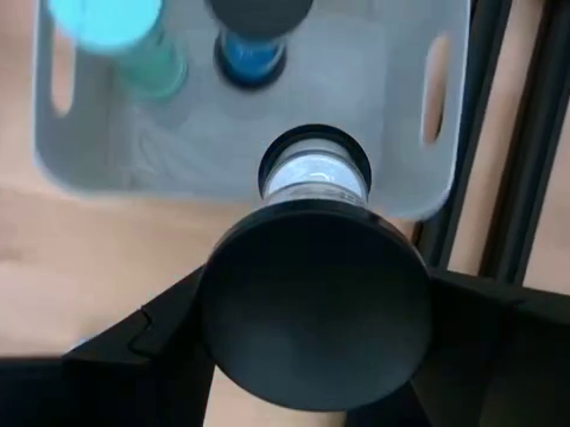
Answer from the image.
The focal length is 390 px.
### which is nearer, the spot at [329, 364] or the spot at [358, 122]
spot at [329, 364]

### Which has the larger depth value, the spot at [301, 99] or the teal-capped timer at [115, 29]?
spot at [301, 99]

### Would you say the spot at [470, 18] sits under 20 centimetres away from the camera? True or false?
false

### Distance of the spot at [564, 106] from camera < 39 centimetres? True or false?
true

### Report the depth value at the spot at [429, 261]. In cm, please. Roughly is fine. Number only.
26

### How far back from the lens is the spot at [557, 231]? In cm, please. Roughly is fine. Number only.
28

